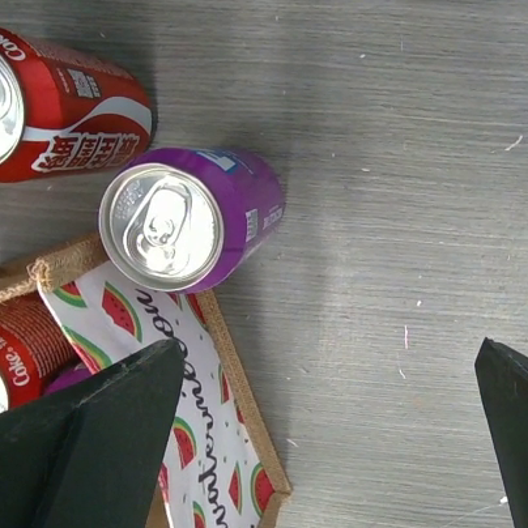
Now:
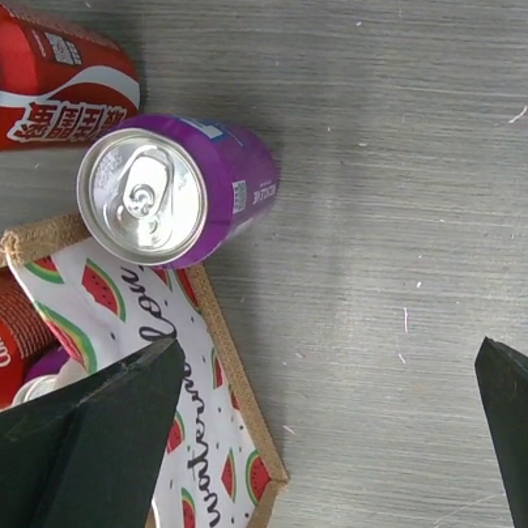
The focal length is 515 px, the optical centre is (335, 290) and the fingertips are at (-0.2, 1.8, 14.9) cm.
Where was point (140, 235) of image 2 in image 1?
[158, 262]
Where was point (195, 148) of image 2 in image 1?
[211, 180]
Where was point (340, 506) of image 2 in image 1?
[341, 517]
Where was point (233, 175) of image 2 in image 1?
[246, 205]
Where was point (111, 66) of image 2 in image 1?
[126, 95]
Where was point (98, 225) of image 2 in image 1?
[118, 252]
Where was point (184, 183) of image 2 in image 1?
[201, 214]
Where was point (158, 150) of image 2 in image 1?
[177, 183]
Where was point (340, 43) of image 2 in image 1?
[344, 74]
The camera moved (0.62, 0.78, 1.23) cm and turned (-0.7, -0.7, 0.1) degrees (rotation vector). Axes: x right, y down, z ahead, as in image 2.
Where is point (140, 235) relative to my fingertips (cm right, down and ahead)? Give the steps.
Match in image 1: (158, 262)
Lens distortion: small
Without the rotation = (158, 262) rotated by (0.7, 0.7, -0.1) degrees = (165, 256)
Disparity in x = 165 - 140 = 25 px
Pixels from centre = 165 - 335 = -170 px
Depth = (focal length · move right - pixels from centre · move ahead) / disparity = (515 · 0.62 - (-170) · 1.23) / 25 = (319.3 - (-209.1)) / 25 = 528.4 / 25 = 21.1 cm
Right of the camera = (x - centre x) · depth / focal length = (140 - 335) · 21.1 / 515 = -8.0 cm
Down from the camera = (y - centre y) · depth / focal length = (235 - 290) · 21.1 / 515 = -2.3 cm
Offset = (right, down, depth) - fingertips = (-8.0, -2.3, 21.1) - (-0.2, 1.8, 14.9) = (-7.8, -4.1, 6.2) cm
Between the fingers? no
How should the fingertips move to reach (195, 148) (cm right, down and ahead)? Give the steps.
Match in image 1: (211, 180)
Lens distortion: small
Without the rotation = (211, 180) rotated by (0.7, 0.7, -0.1) degrees = (217, 174)
Disparity in y = 174 - 148 = 26 px
Pixels from centre = 174 - 290 = -116 px
Depth = (focal length · move down - pixels from centre · move ahead) / disparity = (515 · 0.78 - (-116) · 1.23) / 26 = (401.7 - (-142.68)) / 26 = 544.38 / 26 = 20.9 cm
Right of the camera = (x - centre x) · depth / focal length = (195 - 335) · 20.9 / 515 = -5.7 cm
Down from the camera = (y - centre y) · depth / focal length = (148 - 290) · 20.9 / 515 = -5.8 cm
Offset = (right, down, depth) - fingertips = (-5.7, -5.8, 20.9) - (-0.2, 1.8, 14.9) = (-5.5, -7.6, 6.0) cm
Between the fingers? no
